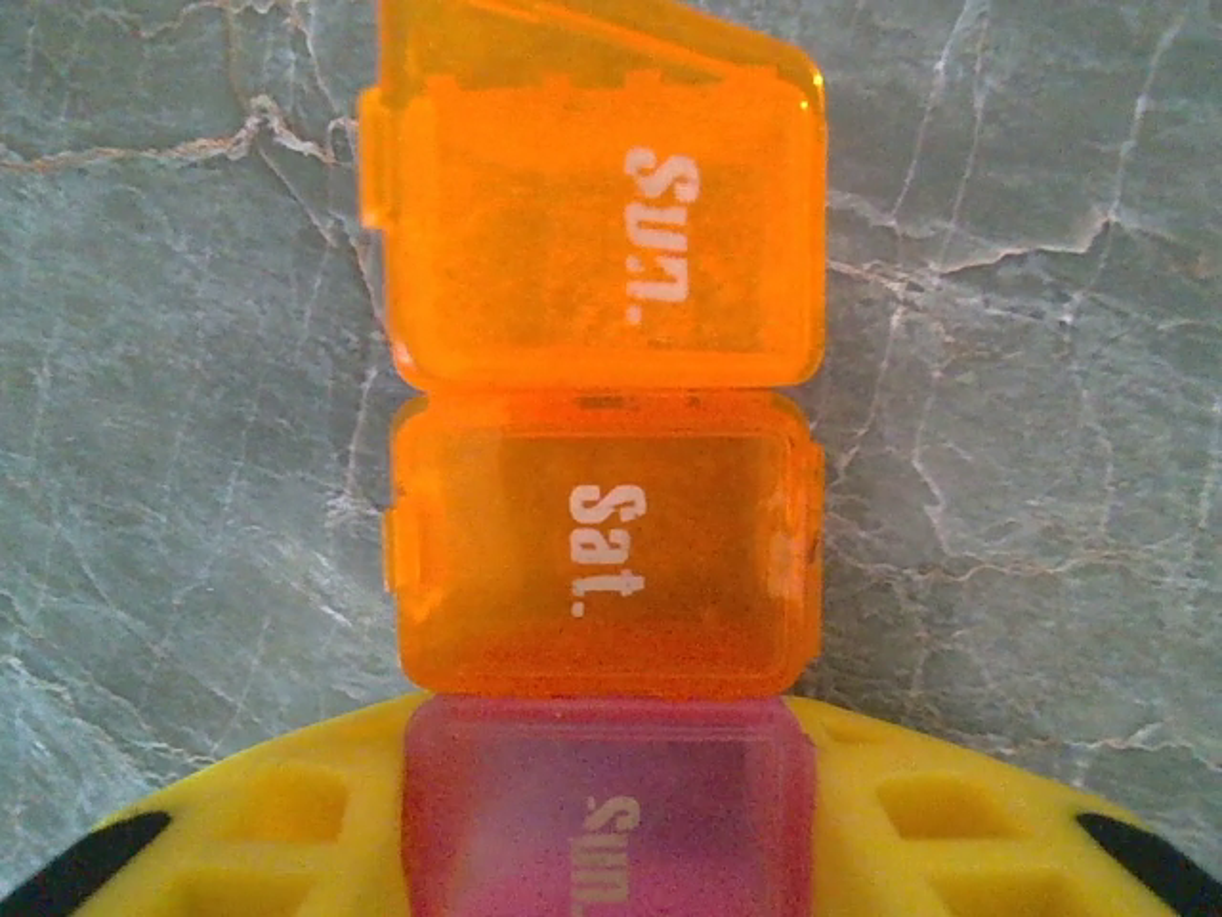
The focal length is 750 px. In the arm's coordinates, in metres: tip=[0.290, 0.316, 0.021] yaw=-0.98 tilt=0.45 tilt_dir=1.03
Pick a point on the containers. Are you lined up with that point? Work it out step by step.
Containers: pixel (602, 516)
Spot straight below the gripper: (621, 733)
Gap right in the image ≈ 0.003 m
Gap up in the image ≈ 0.031 m
Image right, in the arm's axes = (cos(yaw), sin(yaw)) = (cos(-0.98), sin(-0.98)) = (0.557, -0.830)
Image up, in the arm's axes = (-sin(yaw), cos(yaw)) = (0.830, 0.557)
Move = gap right × image right + gap up × image up = 0.003 × (0.557, -0.830) + 0.031 × (0.830, 0.557) = (0.027, 0.015) m
Target = tip + move = (0.290, 0.316) + (0.027, 0.015) = (0.317, 0.331) m
Distance to move = √(0.027² + 0.015²) = 0.031 m
Lined up (within 0.02 m)? 0.031 ≥ 0.02, so no
